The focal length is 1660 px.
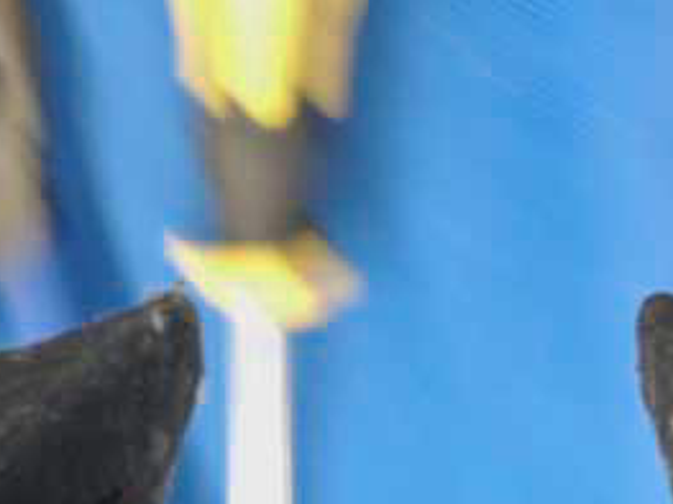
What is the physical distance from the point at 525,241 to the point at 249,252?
0.143ft

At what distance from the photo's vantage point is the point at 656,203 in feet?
0.801

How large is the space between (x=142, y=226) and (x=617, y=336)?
0.073m

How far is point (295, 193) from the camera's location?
23.3cm

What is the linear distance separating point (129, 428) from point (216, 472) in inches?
4.97

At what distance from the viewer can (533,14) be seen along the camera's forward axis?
0.238 metres

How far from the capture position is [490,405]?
0.838 ft

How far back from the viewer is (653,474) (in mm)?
256

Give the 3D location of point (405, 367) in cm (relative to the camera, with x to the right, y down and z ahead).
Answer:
(1.1, 1.8, 25.5)

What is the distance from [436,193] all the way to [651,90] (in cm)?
3.5

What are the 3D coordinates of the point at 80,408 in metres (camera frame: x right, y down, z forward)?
(-0.019, 0.011, 0.122)

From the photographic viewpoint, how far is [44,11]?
239mm

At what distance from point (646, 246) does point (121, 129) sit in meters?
0.079

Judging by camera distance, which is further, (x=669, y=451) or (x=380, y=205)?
(x=380, y=205)

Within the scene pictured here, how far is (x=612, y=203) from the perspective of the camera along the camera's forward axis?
0.245 m

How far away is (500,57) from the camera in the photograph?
0.788 feet

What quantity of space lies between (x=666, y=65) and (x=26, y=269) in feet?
0.322

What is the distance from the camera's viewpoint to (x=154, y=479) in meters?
0.144

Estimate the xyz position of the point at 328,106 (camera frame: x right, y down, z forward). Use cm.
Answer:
(-0.1, -2.1, 24.0)
